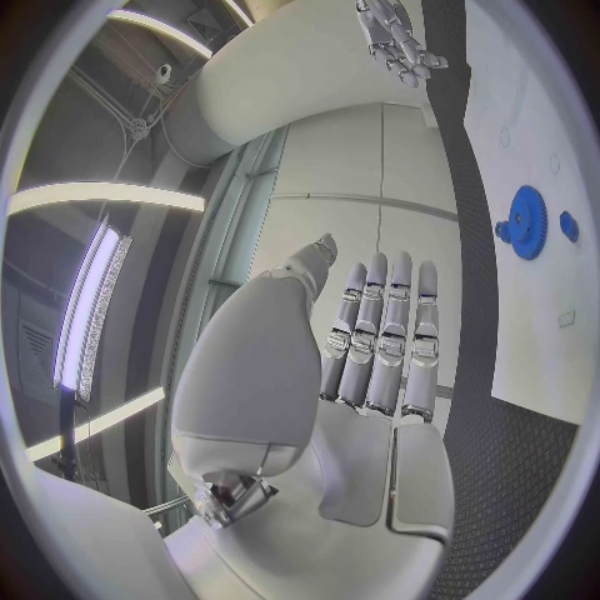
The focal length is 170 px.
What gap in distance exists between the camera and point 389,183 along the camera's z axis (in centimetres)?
96.4

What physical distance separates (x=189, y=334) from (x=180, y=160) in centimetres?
156.9

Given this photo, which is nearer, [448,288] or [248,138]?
[448,288]

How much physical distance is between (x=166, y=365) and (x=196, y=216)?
139.9cm

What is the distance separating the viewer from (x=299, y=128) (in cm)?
131.7

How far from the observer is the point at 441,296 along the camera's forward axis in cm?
81.5

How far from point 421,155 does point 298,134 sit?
1.08 metres

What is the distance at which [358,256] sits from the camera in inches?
39.82

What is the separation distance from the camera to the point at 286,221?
1.24 metres

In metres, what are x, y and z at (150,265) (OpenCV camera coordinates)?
(-1.593, -0.307, 1.357)

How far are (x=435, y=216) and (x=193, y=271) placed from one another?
2.19m

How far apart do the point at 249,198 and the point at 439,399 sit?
84.84 inches

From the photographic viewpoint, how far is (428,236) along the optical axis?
868 millimetres

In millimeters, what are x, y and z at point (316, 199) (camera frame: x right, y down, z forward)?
(107, -602, 1160)

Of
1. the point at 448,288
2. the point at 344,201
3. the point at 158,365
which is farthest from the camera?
the point at 158,365

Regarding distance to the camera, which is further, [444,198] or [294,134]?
[294,134]

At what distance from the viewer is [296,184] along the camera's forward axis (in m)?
1.25

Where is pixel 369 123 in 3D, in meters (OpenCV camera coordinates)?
(0.553, -1.182, 1.046)

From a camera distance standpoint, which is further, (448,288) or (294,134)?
(294,134)

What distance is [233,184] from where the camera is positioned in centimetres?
163.5

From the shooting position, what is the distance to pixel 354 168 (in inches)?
42.11

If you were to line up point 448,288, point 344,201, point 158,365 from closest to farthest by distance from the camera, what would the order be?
point 448,288
point 344,201
point 158,365

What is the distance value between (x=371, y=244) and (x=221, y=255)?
5.106 feet
